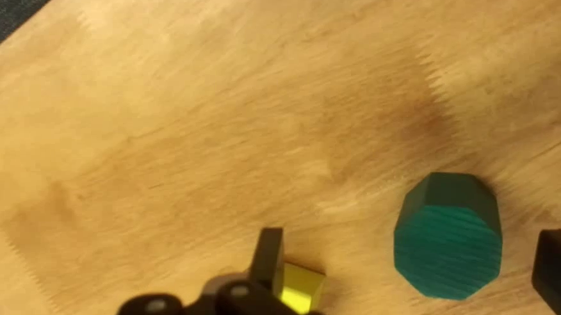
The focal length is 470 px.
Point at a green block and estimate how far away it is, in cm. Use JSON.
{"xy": [447, 251], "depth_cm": 16.6}
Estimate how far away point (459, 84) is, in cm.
18.2
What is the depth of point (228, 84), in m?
0.21
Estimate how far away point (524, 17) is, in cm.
16.8
